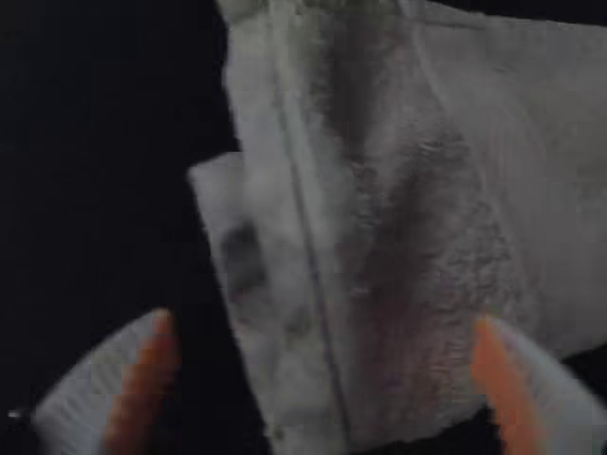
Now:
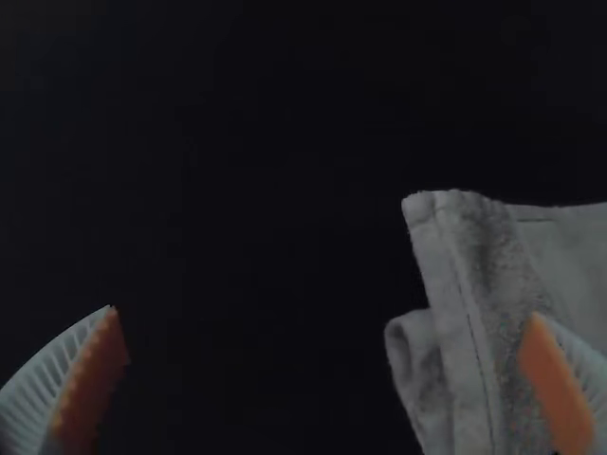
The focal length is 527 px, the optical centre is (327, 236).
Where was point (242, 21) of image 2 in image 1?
out of view
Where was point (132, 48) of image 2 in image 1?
out of view
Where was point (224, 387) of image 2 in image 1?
[124, 266]
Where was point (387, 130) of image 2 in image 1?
out of view
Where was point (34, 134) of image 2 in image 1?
out of view
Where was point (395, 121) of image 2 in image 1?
out of view
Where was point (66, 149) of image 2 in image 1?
out of view
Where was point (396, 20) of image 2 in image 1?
out of view
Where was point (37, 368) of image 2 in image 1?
on the gripper
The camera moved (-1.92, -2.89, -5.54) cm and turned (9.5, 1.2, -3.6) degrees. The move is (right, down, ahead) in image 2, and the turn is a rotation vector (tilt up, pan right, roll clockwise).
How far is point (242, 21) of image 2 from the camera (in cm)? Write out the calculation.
Same point in image 1: out of view, so can't triangulate
Estimated depth ≈ 24.2 cm
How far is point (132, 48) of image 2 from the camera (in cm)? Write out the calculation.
Same point in image 1: out of view, so can't triangulate
Estimated depth ≈ 22.3 cm
